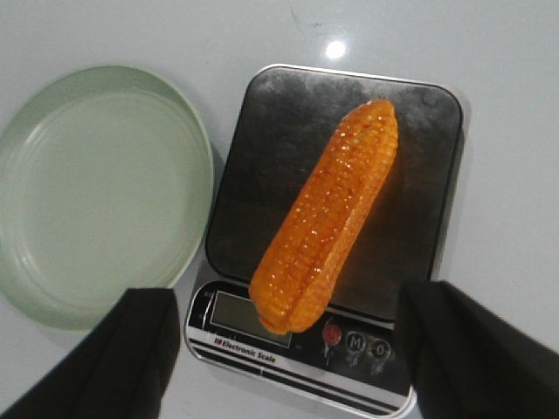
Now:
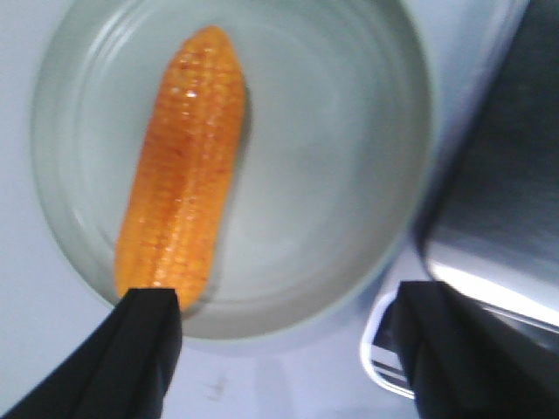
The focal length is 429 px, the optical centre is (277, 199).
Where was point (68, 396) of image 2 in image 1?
on the gripper
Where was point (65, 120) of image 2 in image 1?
[12, 183]
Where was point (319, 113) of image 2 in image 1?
[164, 172]
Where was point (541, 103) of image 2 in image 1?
[256, 155]
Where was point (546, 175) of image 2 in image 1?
[261, 193]
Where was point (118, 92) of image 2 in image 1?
[48, 166]
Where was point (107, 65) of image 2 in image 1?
[44, 149]
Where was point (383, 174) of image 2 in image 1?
[196, 206]
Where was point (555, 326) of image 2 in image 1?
hidden
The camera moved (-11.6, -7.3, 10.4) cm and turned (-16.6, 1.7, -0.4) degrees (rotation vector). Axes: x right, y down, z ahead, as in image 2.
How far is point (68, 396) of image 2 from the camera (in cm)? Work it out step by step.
Match in image 1: it moves with the camera, so can't triangulate
Estimated depth ≈ 7.1 cm
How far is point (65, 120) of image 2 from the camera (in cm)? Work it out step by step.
Match in image 1: (12, 183)
Lens distortion: small
Without the rotation = (12, 183) rotated by (16.6, -1.7, 0.4) degrees = (-21, 50)
Parallax in x = -21 − 65 = -86 px
Pixels from centre = -21 − 277 = -298 px
Depth = (focal length × move right − pixels from centre × move ahead) ÷ parallax = (429 × (-11.6) − (-298) × 10.4) ÷ (-86) = (-4976.4 − (-3099.2)) ÷ (-86) = -1877.2 ÷ (-86) = 21.8 cm
